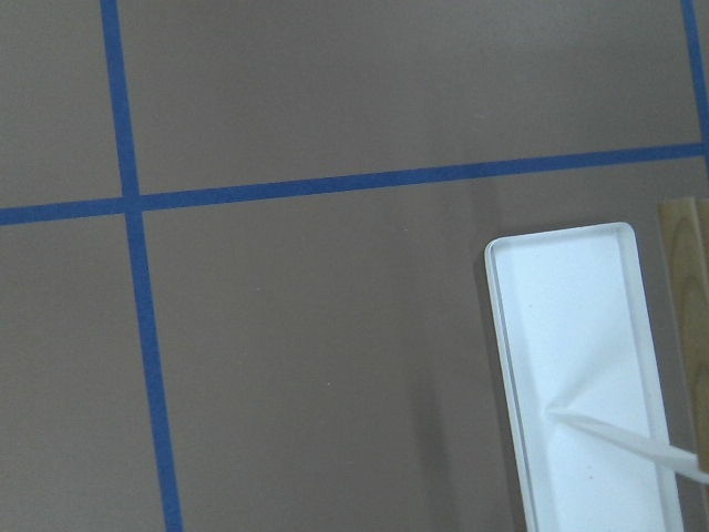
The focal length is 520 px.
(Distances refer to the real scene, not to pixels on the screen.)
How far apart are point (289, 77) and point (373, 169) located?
3.15 inches

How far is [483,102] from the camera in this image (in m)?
0.35

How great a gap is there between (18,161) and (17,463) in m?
0.18

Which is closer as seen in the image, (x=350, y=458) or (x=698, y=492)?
(x=350, y=458)

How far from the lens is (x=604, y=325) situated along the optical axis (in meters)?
0.35

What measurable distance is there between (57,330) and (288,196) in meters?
0.16

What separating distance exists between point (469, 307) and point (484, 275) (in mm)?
24

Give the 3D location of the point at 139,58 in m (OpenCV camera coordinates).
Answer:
(-0.134, -0.131, 0.320)

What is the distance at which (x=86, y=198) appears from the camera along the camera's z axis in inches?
12.28

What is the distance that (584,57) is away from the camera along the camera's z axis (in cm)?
36.1

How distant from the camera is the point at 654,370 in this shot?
354 mm

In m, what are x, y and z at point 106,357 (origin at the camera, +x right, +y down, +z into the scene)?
(-0.149, 0.053, 0.309)

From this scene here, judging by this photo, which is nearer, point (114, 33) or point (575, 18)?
point (114, 33)

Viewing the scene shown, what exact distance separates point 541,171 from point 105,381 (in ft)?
1.02

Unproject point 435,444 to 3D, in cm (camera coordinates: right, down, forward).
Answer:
(5.2, 11.4, 33.3)

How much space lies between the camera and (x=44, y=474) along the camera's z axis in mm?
301

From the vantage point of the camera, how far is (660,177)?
36.5 cm

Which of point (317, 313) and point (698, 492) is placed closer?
point (317, 313)

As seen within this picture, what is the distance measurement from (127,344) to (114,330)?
0.01m

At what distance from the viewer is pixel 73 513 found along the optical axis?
0.30 meters

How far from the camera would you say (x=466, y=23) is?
350 millimetres
